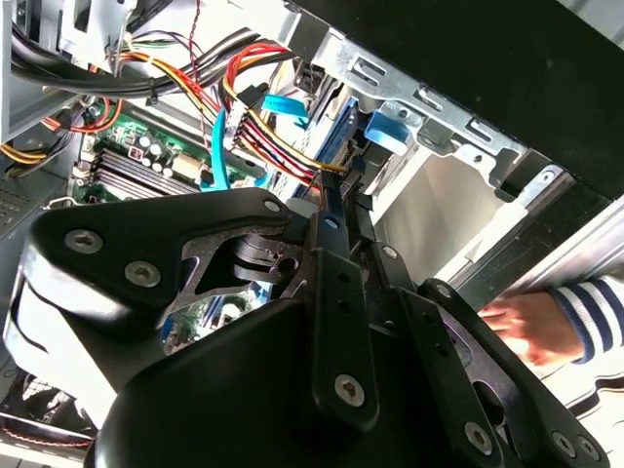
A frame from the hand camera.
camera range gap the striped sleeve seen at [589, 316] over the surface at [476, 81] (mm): 247
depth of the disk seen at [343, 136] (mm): 161
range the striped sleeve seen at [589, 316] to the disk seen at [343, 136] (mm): 351
